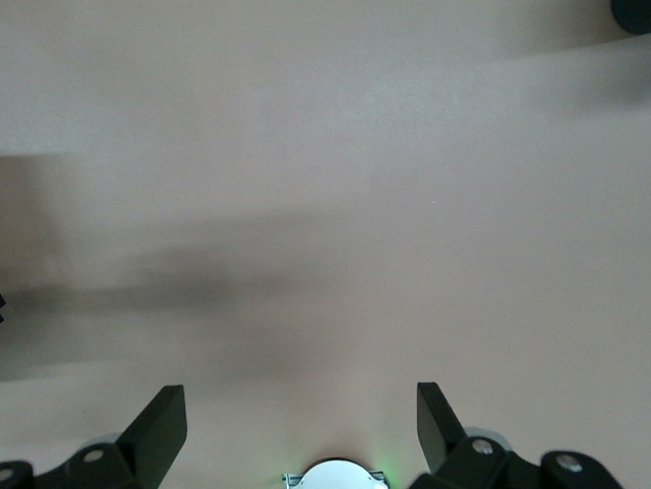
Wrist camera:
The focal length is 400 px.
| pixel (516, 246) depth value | 0.623 metres |
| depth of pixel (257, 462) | 0.728 metres |
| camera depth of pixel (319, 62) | 0.563 metres |
